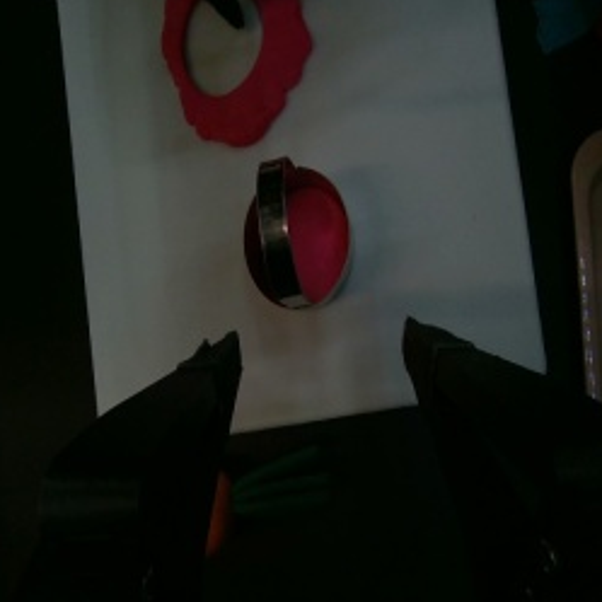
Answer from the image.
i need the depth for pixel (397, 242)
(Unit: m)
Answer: about 0.213 m
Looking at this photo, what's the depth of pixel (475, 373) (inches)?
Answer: about 3.9 in
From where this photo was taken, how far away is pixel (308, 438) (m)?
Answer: about 0.222 m
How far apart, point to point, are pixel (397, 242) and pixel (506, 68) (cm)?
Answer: about 9.1 cm
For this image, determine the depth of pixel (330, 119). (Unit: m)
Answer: about 0.224 m
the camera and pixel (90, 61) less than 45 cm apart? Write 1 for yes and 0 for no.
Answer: 1
